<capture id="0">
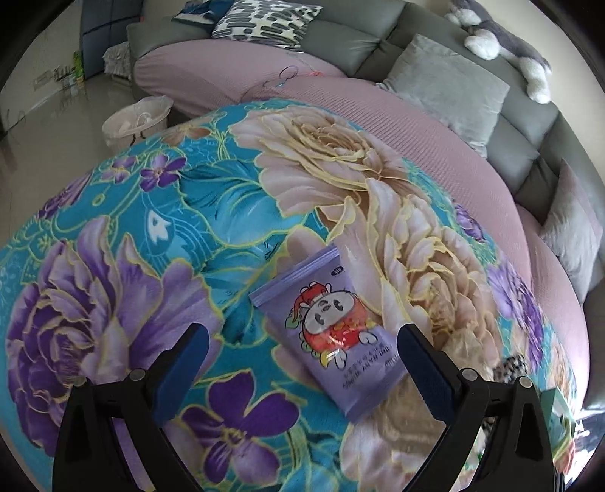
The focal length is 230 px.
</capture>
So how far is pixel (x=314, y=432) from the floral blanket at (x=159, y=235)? 0.166 metres
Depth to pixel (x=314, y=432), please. 0.113 metres
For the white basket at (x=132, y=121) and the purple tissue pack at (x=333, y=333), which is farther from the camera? the white basket
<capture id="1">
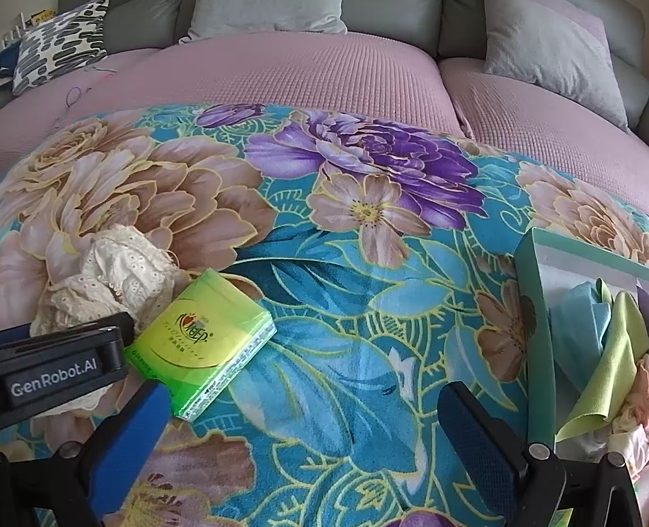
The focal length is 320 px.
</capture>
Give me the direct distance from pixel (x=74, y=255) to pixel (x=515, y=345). 0.307 metres
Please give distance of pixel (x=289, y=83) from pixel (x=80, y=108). 0.413 metres
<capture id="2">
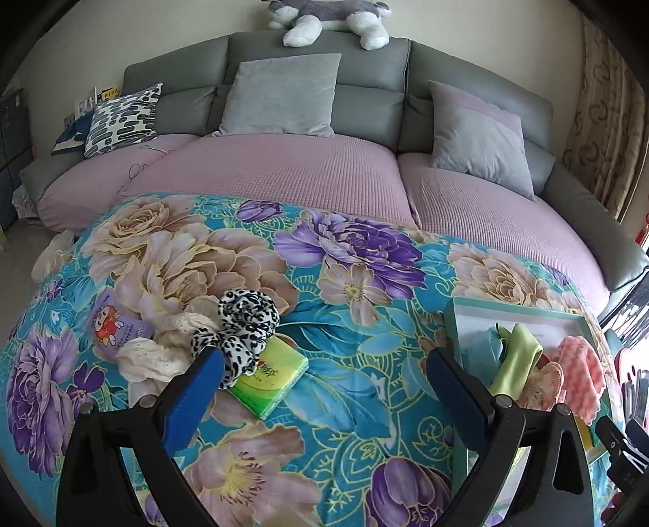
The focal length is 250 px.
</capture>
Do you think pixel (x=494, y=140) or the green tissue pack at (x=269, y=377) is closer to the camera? the green tissue pack at (x=269, y=377)
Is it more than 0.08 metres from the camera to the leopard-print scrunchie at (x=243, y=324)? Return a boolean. true
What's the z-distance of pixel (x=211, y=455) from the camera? 0.152 metres
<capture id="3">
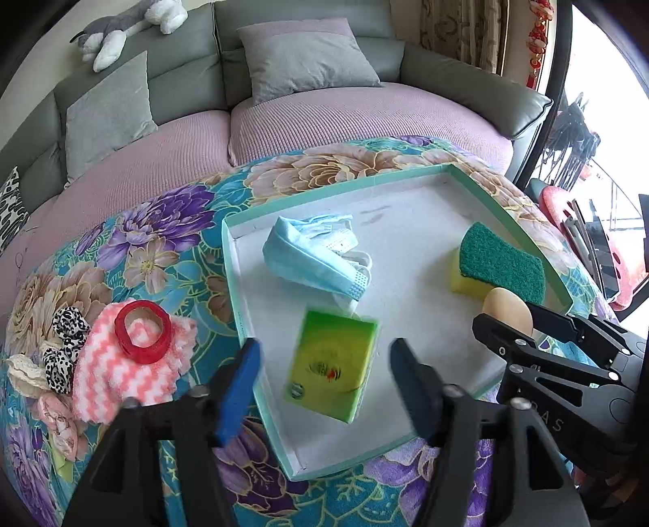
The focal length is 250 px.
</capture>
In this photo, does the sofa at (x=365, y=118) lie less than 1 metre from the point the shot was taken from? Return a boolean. true
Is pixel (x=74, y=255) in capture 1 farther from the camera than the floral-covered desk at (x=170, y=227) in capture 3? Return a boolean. false
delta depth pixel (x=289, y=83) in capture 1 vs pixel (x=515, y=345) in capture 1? 0.223 metres
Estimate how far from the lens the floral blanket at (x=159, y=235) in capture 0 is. 0.143 metres
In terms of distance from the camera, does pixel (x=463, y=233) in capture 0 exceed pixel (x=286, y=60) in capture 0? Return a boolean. false
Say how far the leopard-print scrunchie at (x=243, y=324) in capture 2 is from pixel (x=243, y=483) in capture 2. 0.136 metres
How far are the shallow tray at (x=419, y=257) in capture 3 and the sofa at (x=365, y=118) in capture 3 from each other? 0.387 metres
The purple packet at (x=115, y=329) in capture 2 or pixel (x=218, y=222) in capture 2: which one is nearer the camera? the purple packet at (x=115, y=329) in capture 2
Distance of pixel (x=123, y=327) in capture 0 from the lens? 0.109 metres
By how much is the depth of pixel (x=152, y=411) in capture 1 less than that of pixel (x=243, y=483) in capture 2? 0.052 metres
